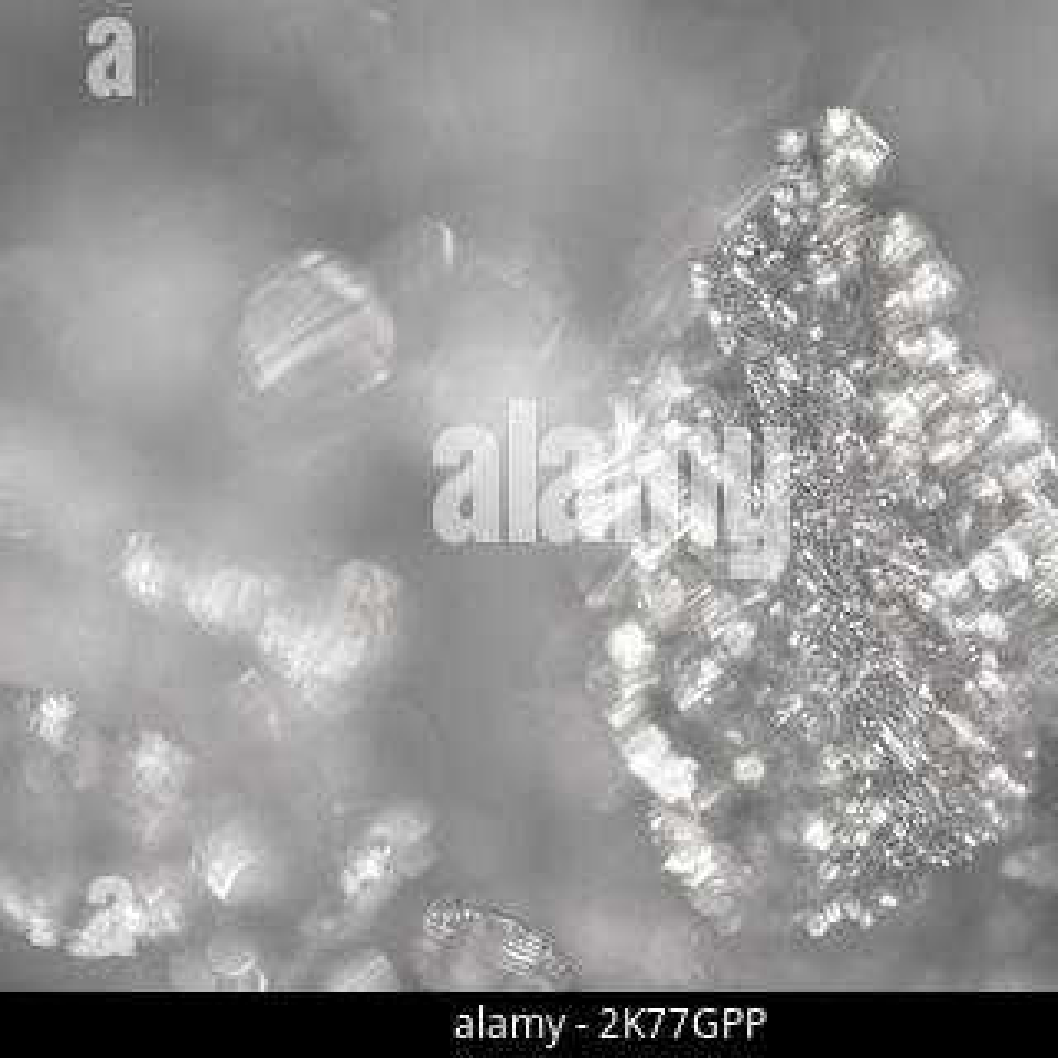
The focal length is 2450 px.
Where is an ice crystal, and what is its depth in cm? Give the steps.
Location: (874, 573)
Edges: (834, 110), (841, 917)
Apparent size = √((841 − 834)² + (917 − 110)²) = 807 px
Physical size ≈ 2.4 cm
Distance from the camera = focal length × physical size ÷ apparent size = 2450 × 2.4 ÷ 807 = 7.3 cm
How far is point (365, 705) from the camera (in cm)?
7.4
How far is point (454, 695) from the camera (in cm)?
7.5
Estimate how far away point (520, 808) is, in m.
0.075
